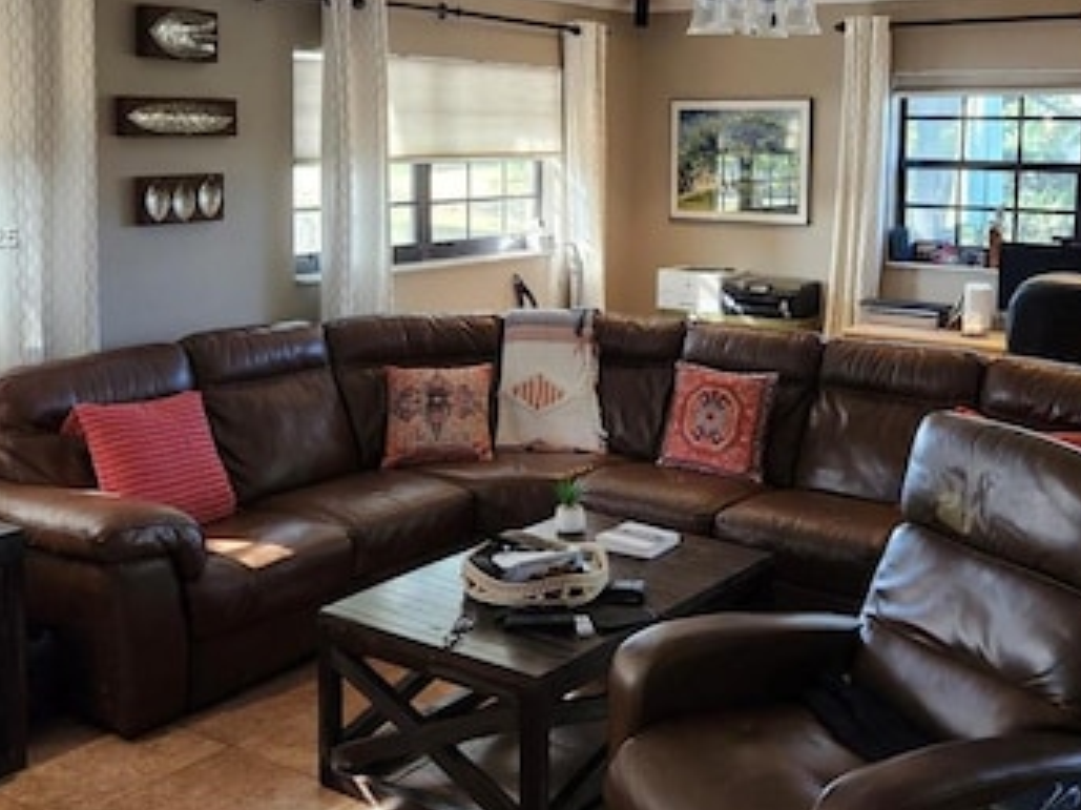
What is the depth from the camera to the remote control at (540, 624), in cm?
317.6
